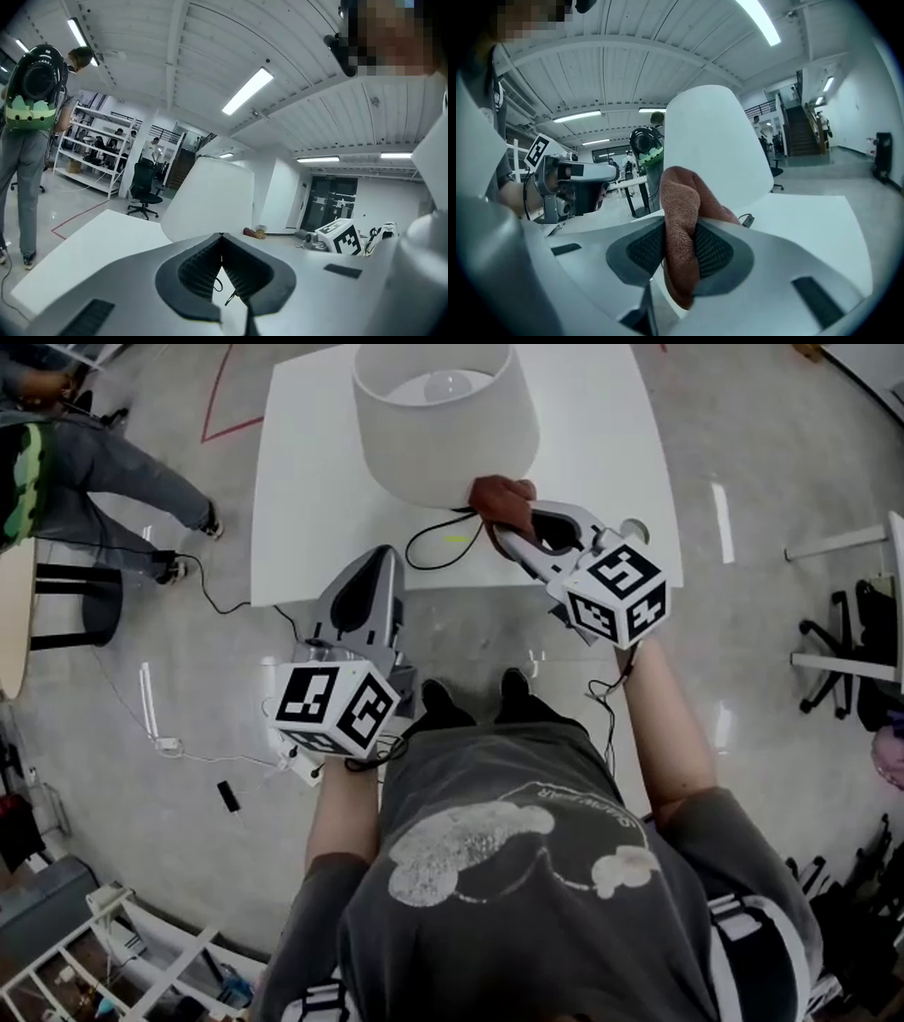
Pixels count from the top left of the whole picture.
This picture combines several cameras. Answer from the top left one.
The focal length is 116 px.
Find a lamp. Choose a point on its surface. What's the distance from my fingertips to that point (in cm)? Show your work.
Where the fingertips would meet: at (227, 230), depth ≈ 11.0 cm
Lamp: at (208, 201), depth ≈ 20.6 cm
Forward = object depth - fingertip depth = 20.6 - 11.0 = 9.6 cm
Right of the fingertips ≈ -2.7 cm
Down from the fingertips ≈ -0.9 cm
Distance = sqrt(forward^2 + right^2 + down^2) = sqrt(9.6^2 + (-2.7)^2 + (-0.9)^2) = 10.0 cm
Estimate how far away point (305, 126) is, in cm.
217.9
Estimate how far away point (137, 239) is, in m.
0.418
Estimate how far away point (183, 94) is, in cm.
245.5
